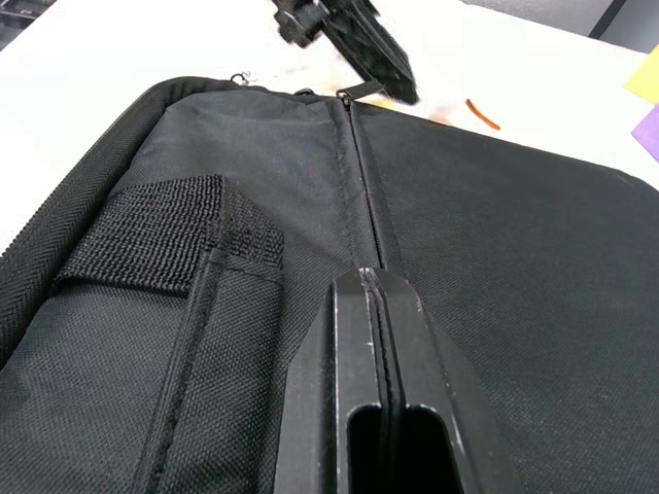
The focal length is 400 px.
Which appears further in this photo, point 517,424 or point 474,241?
point 474,241

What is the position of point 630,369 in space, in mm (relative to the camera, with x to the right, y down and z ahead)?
(97, 40, 128)

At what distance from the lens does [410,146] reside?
0.670ft

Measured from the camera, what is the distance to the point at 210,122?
192mm

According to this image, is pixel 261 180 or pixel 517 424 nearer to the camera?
pixel 517 424

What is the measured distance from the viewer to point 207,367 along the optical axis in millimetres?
88

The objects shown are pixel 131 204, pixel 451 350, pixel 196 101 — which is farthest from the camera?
pixel 196 101

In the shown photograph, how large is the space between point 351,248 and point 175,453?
83mm

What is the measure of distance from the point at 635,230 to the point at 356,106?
0.518 feet

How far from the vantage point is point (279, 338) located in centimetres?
10.2

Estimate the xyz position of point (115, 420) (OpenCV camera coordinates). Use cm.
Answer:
(-4.4, 3.6, 8.3)

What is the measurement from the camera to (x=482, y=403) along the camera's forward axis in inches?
2.42

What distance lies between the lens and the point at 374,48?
0.763 ft

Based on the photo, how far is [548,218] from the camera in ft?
0.631

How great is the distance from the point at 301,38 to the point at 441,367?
22.5 cm

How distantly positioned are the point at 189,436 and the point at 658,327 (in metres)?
0.164

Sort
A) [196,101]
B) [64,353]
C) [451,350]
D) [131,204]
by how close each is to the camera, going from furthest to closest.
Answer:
[196,101] → [131,204] → [64,353] → [451,350]

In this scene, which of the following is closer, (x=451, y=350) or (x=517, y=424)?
(x=451, y=350)

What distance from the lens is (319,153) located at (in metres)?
0.184

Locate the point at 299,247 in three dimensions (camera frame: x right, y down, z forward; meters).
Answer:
(-0.010, 0.001, 0.136)

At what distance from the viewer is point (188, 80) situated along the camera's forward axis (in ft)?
0.680

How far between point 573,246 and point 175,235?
0.168m

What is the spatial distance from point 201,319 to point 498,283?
0.348 ft
